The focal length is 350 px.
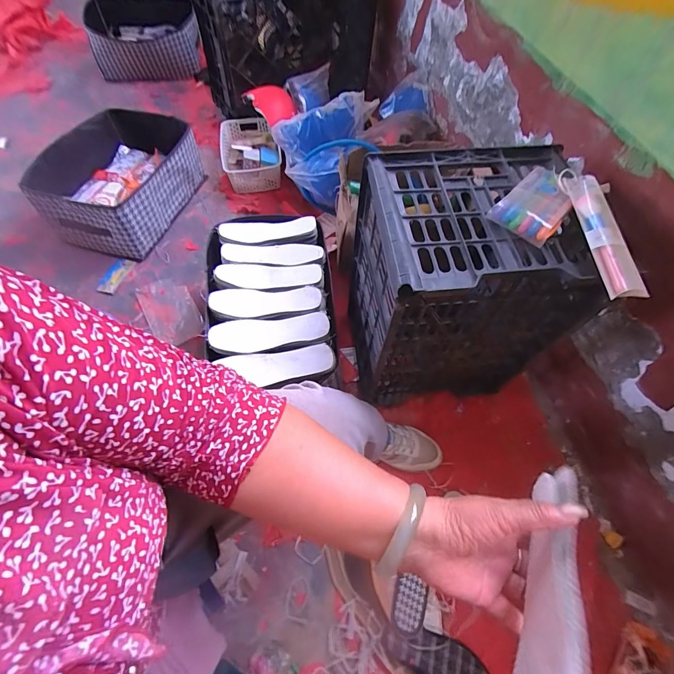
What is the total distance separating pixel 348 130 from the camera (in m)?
0.973

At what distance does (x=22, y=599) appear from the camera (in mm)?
163

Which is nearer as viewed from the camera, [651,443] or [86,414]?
[86,414]

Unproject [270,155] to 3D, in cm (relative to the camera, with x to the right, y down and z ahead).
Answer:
(-22.9, -62.3, 119.3)

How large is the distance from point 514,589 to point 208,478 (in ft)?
0.904

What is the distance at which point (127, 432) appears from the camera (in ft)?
0.756

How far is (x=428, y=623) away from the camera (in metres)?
0.636

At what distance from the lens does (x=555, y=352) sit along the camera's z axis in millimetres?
831

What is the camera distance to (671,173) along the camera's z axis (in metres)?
0.514

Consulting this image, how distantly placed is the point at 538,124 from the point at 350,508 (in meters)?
0.842

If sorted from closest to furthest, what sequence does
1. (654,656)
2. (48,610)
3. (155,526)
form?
(48,610)
(155,526)
(654,656)

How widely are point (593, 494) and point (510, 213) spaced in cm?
67.1

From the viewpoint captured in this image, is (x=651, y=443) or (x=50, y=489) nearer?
(x=50, y=489)

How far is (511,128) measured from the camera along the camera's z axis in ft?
2.636

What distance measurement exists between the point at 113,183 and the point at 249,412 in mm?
1251

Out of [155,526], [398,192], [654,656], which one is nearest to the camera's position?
[155,526]

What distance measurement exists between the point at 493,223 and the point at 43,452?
1.773ft

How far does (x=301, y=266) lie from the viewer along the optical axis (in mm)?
806

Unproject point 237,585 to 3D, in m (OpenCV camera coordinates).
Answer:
(-0.189, 0.469, 0.658)

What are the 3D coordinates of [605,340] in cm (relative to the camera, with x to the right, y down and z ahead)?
(52.0, 0.7, 67.6)

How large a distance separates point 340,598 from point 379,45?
1.756 metres

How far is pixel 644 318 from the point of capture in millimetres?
590

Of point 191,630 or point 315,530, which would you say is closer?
point 315,530
